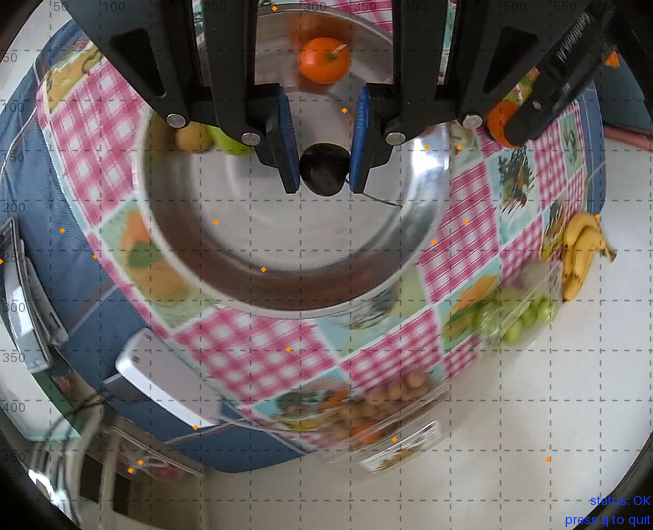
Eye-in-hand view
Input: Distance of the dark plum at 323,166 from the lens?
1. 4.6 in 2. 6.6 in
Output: 1.
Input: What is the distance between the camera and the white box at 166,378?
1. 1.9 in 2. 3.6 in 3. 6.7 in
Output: 3.
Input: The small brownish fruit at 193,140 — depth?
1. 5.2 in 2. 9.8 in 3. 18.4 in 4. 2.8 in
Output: 1.
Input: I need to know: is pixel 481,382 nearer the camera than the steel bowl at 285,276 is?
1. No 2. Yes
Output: 1.
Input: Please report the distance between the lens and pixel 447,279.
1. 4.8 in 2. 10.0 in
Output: 2.
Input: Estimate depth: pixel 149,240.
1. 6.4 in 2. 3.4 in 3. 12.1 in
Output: 1.
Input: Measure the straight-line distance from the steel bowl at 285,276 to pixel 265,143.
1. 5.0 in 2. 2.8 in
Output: 1.
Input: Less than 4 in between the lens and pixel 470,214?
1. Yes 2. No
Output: 2.
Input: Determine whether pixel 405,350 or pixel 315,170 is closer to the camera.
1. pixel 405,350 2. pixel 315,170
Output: 2.
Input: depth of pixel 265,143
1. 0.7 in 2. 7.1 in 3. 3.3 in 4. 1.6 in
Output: 3.
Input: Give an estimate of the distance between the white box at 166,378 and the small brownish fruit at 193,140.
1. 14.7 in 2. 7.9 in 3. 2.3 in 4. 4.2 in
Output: 2.
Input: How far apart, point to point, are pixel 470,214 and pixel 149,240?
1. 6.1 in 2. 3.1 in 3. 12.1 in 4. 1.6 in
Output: 3.
